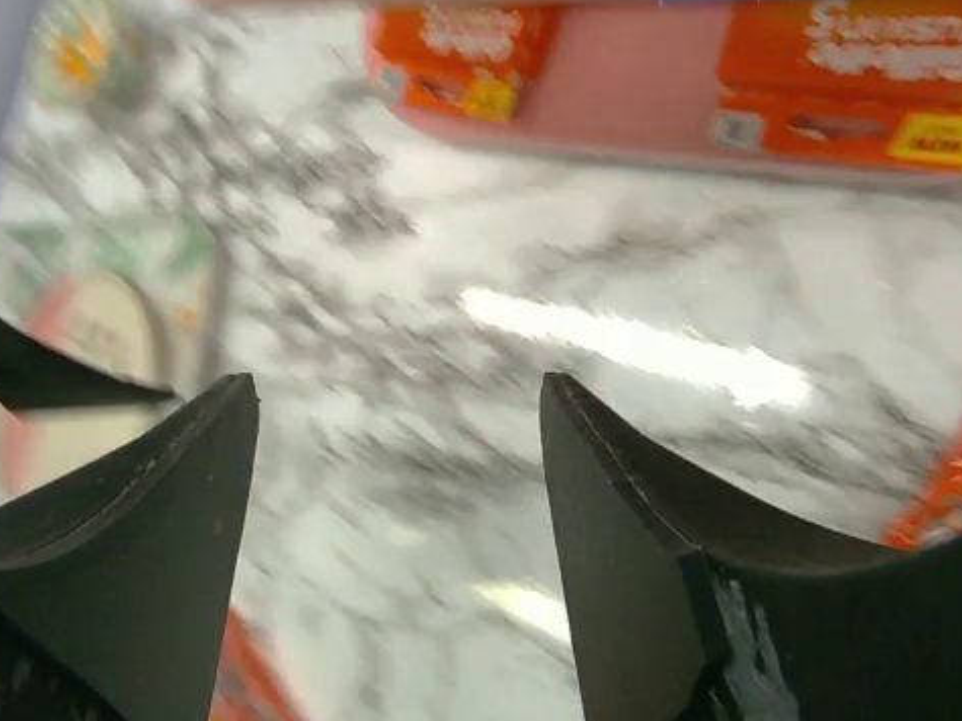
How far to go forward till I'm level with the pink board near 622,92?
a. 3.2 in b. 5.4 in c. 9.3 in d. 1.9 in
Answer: c. 9.3 in
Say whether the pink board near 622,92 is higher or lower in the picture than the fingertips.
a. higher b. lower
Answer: a. higher
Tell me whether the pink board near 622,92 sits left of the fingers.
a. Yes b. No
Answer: b. No
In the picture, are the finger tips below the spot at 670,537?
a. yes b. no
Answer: b. no
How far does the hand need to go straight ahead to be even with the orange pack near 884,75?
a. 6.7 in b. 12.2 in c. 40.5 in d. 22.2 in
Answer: a. 6.7 in
